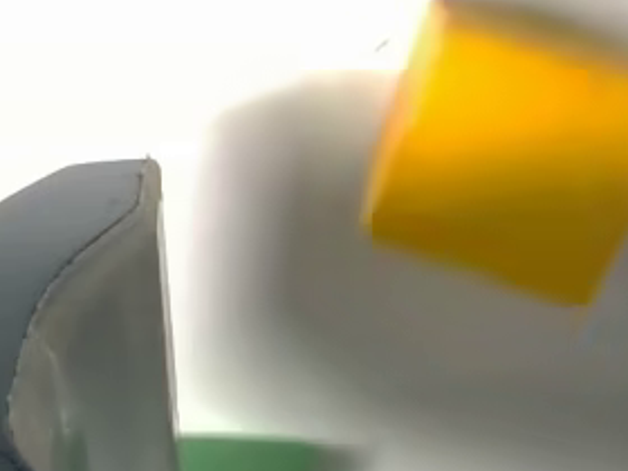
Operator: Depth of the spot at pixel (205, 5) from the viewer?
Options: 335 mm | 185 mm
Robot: 185 mm
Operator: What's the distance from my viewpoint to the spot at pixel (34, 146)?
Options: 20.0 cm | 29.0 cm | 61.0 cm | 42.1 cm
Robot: 20.0 cm
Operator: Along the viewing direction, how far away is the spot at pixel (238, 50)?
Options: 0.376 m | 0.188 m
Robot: 0.188 m
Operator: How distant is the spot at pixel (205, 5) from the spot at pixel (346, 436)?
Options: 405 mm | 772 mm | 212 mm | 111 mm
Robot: 111 mm
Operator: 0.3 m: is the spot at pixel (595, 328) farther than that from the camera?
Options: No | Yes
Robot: No
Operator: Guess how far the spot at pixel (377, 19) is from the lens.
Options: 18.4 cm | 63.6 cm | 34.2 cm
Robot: 18.4 cm
